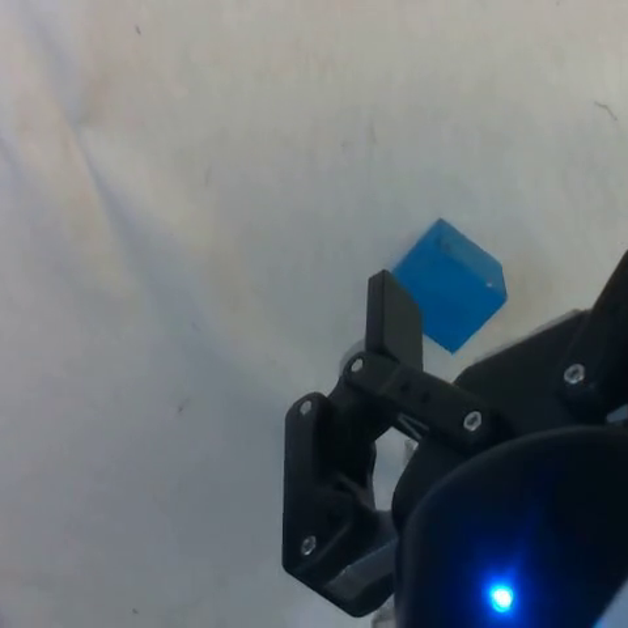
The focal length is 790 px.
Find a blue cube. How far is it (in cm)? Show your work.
Position in the image: (454, 281)
Edges: (412, 249), (484, 321)
Span in the image = √((484 − 412)² + (321 − 249)²) = 102 px
Real span ≈ 6.0 cm
Depth = focal length × real span / span in the image = 790 × 6.0 / 102 = 46.5 cm
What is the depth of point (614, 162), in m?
0.46
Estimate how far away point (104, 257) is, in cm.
48.9
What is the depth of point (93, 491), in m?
0.58
